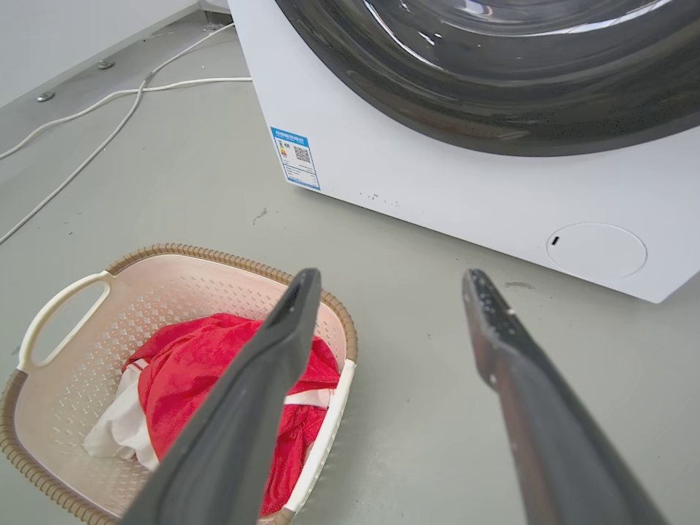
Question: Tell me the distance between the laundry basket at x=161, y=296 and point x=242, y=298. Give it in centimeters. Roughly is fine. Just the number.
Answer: 10

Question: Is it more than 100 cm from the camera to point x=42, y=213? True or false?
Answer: false

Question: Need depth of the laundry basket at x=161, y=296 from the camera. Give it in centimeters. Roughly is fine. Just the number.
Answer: 46

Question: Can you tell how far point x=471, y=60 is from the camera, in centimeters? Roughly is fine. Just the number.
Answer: 31

